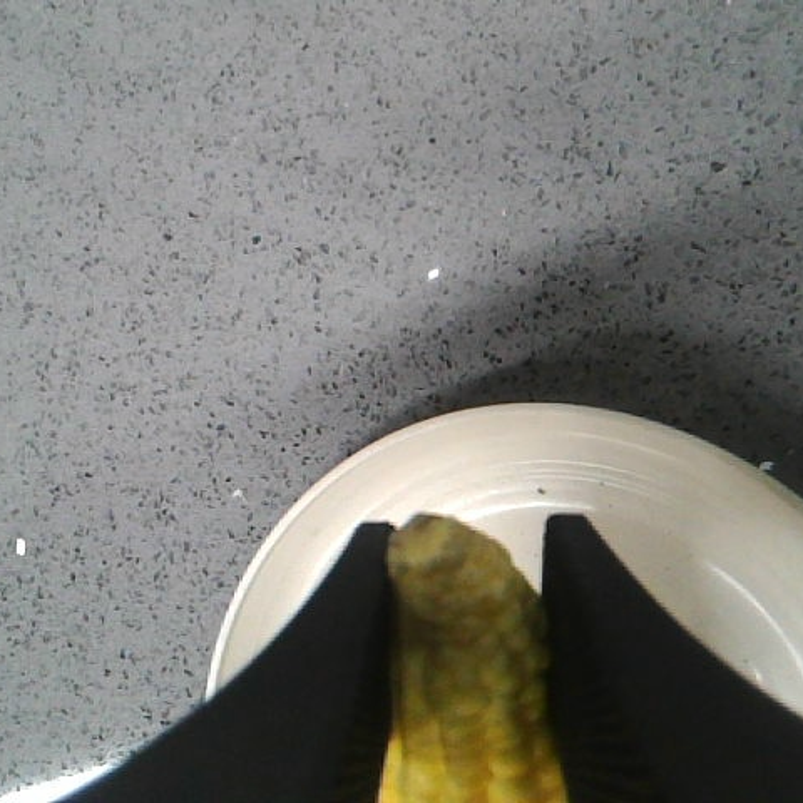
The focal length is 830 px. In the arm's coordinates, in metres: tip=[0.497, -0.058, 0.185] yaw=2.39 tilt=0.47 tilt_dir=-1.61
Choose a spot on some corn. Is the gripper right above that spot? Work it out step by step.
Corn: at (472, 736)
Where the gripper would land: (472, 573)
Error right in the picture ≈ 0.007 m
Error up in the picture ≈ -0.013 m
Picture right, in the arm's axes = (cos(yaw), sin(yaw)) = (cos(2.39), sin(2.39)) = (-0.731, 0.683)
Picture up, in the arm's axes = (-sin(yaw), cos(yaw)) = (-0.683, -0.731)
Move = error right · picture right + error up · picture up = 0.007 · (-0.731, 0.683) + (-0.013) · (-0.683, -0.731) = (0.004, 0.014) m
Target = tip + move = (0.497, -0.058) + (0.004, 0.014) = (0.501, -0.044) m
Distance to move = √(0.004² + 0.014²) = 0.015 m
Lined up (within 0.02 m)? 0.015 < 0.02, so yes
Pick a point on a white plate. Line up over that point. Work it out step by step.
White plate: at (735, 556)
Where the gripper would land: (472, 573)
Error right in the picture ≈ 0.037 m
Error up in the picture ≈ -0.019 m (measured in the arm's xy plane; from this camera angle, the point appears above the landing spot)
Picture right, in the arm's axes = (cos(yaw), sin(yaw)) = (cos(2.39), sin(2.39)) = (-0.731, 0.683)
Picture up, in the arm's axes = (-sin(yaw), cos(yaw)) = (-0.683, -0.731)
Move = error right · picture right + error up · picture up = 0.037 · (-0.731, 0.683) + (-0.019) · (-0.683, -0.731) = (-0.014, 0.039) m
Target = tip + move = (0.497, -0.058) + (-0.014, 0.039) = (0.483, -0.019) m
Distance to move = √((-0.014)² + 0.039²) = 0.041 m
Lined up before the move (within 0.02 m)? 0.041 ≥ 0.02, so no
